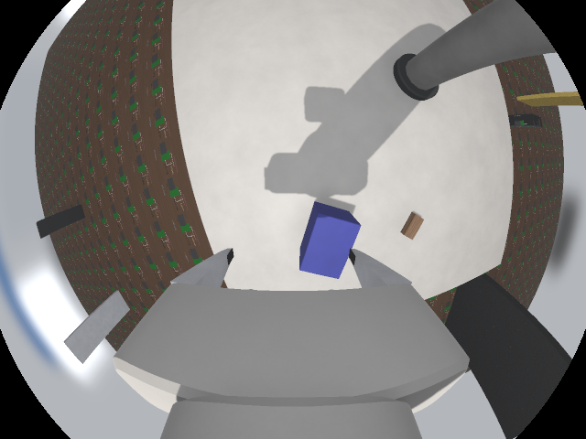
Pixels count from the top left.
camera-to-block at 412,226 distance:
30.0 centimetres
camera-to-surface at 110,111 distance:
94.9 centimetres
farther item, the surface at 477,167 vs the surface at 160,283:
the surface at 160,283
